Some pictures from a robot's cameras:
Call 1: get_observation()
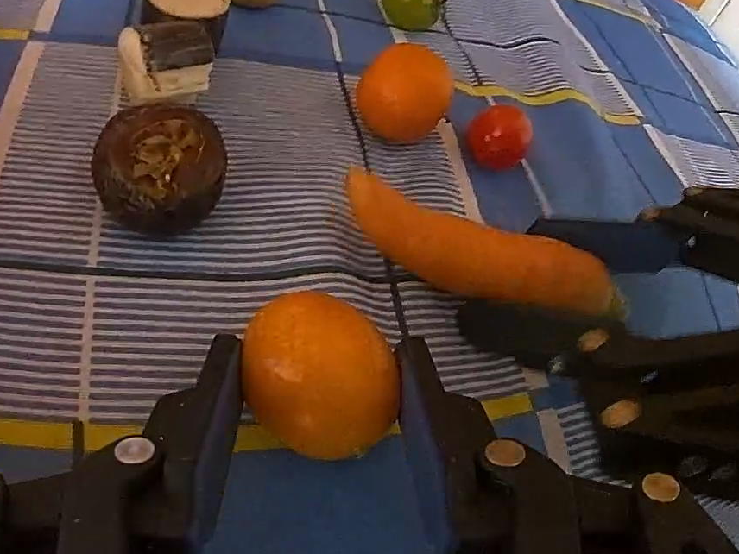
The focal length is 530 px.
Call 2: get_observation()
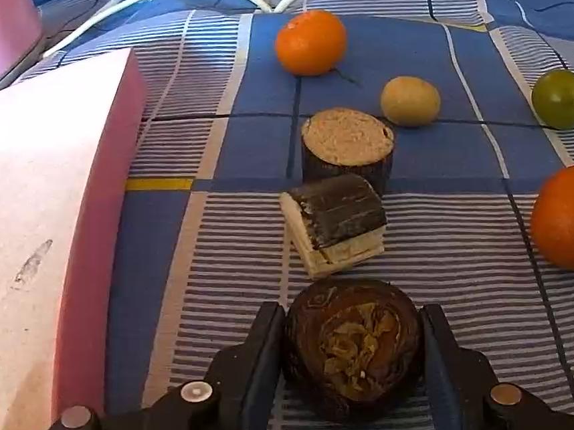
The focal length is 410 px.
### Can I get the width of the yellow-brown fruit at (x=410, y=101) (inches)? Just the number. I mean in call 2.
1.2

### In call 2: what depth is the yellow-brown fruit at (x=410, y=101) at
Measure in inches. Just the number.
7.3

